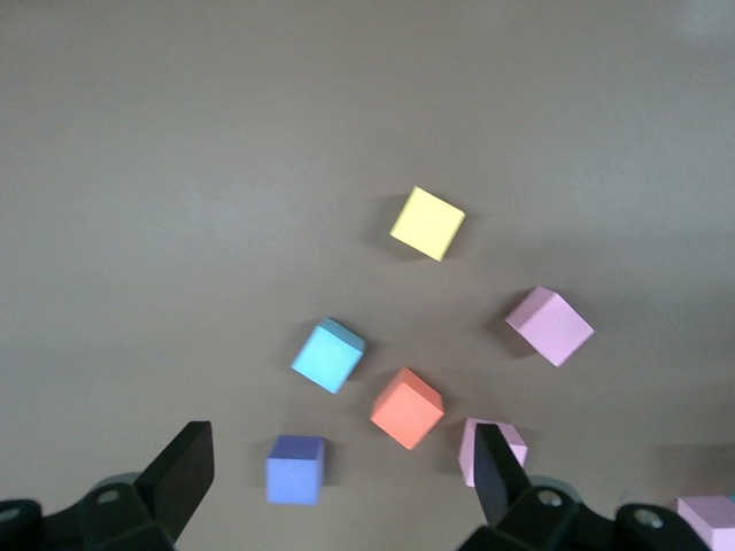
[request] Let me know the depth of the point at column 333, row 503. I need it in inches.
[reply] Around 23.9 inches.
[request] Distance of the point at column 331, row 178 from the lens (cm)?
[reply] Looks like 55.2 centimetres.
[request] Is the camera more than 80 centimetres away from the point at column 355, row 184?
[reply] No.
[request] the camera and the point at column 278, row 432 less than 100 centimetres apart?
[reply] Yes.
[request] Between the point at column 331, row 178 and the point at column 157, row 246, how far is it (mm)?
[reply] approx 241 millimetres
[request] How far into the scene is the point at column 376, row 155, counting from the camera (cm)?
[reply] That's 54.6 centimetres.
